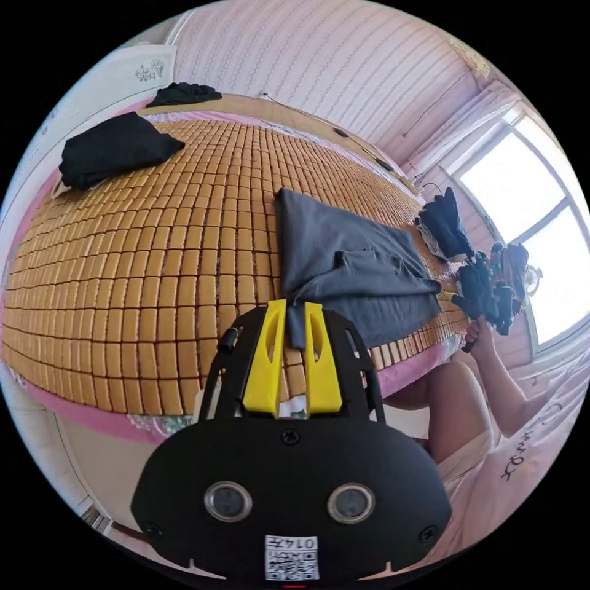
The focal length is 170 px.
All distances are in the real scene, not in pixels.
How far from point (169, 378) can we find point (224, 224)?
0.909 ft

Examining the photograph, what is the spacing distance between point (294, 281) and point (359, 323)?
5.99 inches

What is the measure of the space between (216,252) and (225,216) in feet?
0.300

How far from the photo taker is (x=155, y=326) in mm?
195

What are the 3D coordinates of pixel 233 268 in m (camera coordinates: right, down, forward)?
(-0.106, -0.054, 0.273)

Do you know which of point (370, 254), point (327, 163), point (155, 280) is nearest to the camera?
point (155, 280)

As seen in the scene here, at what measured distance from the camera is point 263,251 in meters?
0.311

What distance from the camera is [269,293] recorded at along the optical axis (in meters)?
0.284

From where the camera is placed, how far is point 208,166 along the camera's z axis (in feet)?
1.113

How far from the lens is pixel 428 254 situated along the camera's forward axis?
695 mm

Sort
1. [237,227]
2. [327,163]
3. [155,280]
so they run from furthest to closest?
[327,163] > [237,227] > [155,280]

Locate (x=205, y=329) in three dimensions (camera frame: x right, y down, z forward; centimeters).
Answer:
(-13.0, 4.0, 22.4)

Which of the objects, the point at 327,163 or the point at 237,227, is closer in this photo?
the point at 237,227

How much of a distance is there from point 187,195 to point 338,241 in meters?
0.356

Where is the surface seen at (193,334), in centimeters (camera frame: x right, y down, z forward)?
(-14.4, 4.7, 21.5)

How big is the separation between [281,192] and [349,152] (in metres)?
0.975

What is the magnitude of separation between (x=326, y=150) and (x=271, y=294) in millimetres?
905

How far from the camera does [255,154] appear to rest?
0.432m

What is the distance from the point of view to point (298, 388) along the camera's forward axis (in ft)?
0.792

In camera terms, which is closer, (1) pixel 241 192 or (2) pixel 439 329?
(1) pixel 241 192

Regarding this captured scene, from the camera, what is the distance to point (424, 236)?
0.738 m

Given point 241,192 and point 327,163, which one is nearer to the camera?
point 241,192

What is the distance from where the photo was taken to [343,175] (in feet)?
2.040
